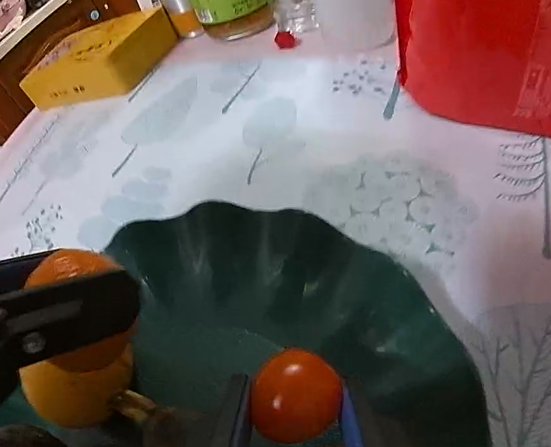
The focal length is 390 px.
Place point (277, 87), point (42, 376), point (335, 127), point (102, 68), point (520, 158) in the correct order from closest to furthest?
point (42, 376) → point (520, 158) → point (335, 127) → point (277, 87) → point (102, 68)

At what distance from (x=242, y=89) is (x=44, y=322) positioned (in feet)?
0.803

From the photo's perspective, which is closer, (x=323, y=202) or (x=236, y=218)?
(x=236, y=218)

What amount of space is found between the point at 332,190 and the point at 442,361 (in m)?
0.110

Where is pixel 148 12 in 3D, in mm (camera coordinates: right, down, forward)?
(-131, -223, 347)

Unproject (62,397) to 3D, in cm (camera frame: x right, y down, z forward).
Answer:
(-8.8, 6.6, 12.8)

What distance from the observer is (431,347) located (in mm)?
122

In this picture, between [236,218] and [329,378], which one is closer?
[329,378]

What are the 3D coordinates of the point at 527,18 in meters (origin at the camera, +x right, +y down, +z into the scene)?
(0.108, -0.097, 0.128)

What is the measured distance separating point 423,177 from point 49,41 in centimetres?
131.5

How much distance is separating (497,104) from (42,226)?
1.049 ft

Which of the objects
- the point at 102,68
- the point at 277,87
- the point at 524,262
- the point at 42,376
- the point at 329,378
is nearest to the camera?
the point at 329,378

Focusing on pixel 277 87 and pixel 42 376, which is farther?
pixel 277 87

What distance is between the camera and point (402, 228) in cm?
17.9

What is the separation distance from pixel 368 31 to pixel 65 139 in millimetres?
286

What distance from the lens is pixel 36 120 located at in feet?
1.297

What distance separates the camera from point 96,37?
356 mm

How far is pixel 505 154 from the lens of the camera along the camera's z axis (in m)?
0.190

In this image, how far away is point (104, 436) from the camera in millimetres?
149

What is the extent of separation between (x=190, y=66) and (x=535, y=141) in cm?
28.7

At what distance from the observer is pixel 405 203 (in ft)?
0.613

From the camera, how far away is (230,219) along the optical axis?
0.577 feet

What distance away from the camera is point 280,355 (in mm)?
112
